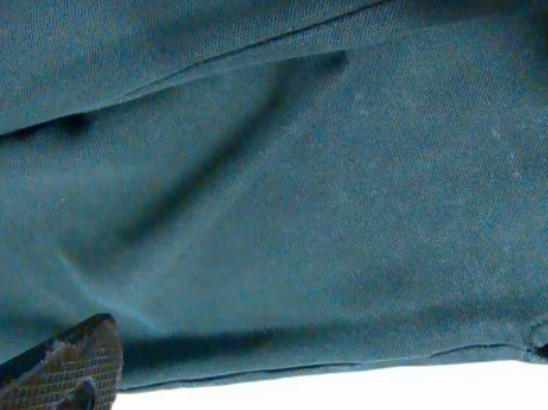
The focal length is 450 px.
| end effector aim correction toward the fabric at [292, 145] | 0.6 inches left / 0.7 inches up. |
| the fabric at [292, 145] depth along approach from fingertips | 2.9 inches. |
